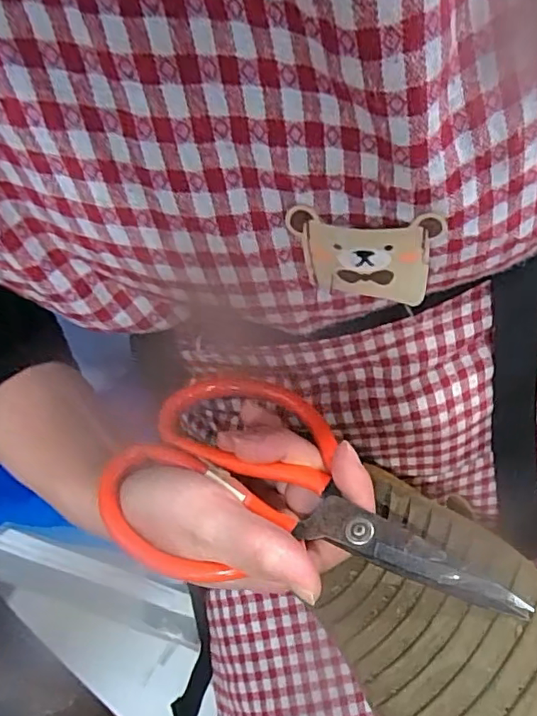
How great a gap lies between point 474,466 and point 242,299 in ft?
0.64

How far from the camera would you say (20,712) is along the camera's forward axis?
57.8cm

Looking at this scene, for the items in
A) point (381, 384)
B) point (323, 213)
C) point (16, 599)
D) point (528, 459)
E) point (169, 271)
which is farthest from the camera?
point (16, 599)

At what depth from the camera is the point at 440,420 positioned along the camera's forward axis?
11.71 inches

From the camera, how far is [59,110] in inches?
7.27

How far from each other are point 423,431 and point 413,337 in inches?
2.07

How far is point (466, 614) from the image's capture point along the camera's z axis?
0.20 meters

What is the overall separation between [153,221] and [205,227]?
0.050ft

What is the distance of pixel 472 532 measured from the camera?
0.22 m

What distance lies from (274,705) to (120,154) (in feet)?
0.94

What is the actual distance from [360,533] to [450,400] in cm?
10.7

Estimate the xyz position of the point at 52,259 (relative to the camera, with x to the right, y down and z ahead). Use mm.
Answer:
(-71, -27, 231)

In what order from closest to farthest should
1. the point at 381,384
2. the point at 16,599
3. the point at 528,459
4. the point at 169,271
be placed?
the point at 169,271, the point at 381,384, the point at 528,459, the point at 16,599

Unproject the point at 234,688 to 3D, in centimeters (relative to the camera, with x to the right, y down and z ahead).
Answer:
(-2.4, 21.2, 32.9)

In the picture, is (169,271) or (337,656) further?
(337,656)

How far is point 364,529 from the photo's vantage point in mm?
220

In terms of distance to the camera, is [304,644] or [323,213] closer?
[323,213]

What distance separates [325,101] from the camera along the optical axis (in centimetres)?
16.6

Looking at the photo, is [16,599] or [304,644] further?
[16,599]

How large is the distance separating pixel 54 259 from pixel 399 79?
136 mm

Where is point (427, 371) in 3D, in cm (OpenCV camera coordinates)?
(8.5, 0.9, 29.7)

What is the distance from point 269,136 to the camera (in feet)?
0.58

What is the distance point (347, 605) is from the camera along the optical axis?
0.24m
